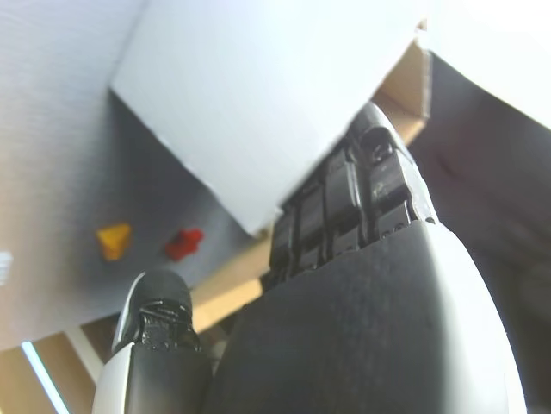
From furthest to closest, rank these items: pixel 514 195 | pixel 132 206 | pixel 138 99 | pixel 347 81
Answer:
pixel 514 195, pixel 132 206, pixel 138 99, pixel 347 81

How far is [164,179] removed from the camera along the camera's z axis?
0.325 meters

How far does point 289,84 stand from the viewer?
0.147m

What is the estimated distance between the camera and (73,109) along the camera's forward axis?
206 millimetres

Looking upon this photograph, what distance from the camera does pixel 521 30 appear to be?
0.298 meters

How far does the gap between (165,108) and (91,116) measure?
0.081m

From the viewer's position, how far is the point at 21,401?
1.537 feet

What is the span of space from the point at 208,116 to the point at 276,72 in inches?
1.95

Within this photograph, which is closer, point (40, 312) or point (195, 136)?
point (195, 136)

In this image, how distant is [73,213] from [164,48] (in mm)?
184

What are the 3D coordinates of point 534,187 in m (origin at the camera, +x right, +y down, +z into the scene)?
(0.585, -0.080, 0.683)

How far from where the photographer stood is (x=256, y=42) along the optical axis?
0.156 meters

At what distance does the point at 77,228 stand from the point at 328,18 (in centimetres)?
29.8

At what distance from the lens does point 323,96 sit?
0.456ft

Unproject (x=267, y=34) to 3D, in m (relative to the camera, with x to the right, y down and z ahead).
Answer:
(-0.015, -0.101, 0.153)

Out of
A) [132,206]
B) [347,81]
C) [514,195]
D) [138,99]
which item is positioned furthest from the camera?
[514,195]

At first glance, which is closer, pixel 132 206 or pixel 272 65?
pixel 272 65

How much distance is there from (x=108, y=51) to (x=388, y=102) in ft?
0.831

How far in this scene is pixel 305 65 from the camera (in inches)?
5.64

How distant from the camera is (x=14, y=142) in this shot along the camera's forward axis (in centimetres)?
19.2

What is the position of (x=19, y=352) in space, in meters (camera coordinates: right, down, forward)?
(-0.519, 0.249, 0.517)

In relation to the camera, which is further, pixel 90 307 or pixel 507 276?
pixel 507 276

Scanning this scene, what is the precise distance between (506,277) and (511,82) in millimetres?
652
